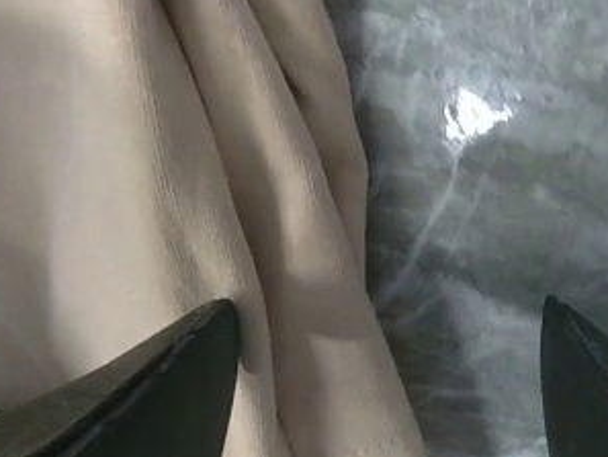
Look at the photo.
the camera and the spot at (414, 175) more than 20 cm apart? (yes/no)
no
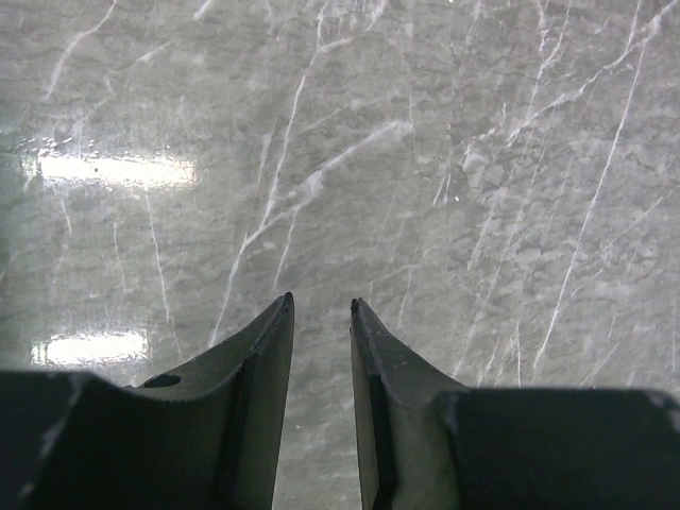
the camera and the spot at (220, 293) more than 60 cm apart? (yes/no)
no
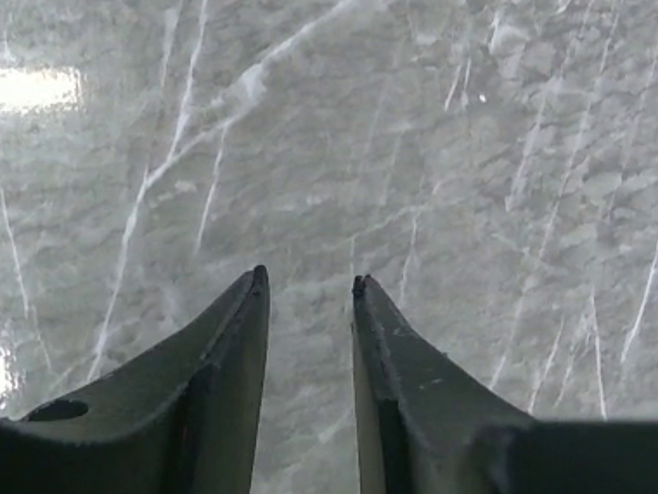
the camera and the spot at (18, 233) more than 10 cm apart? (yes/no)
yes
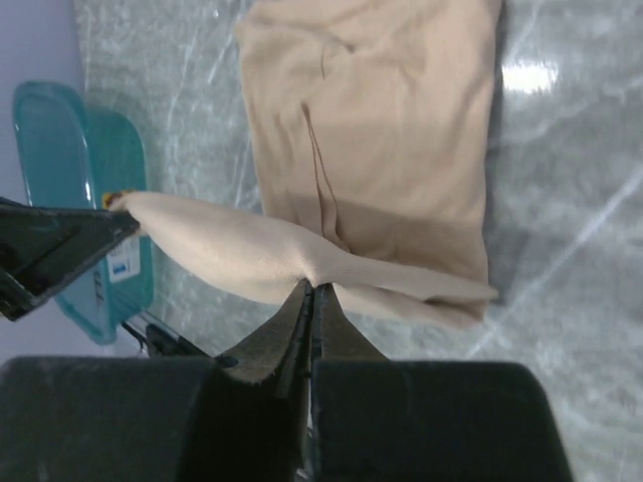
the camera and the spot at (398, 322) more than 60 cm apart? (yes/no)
no
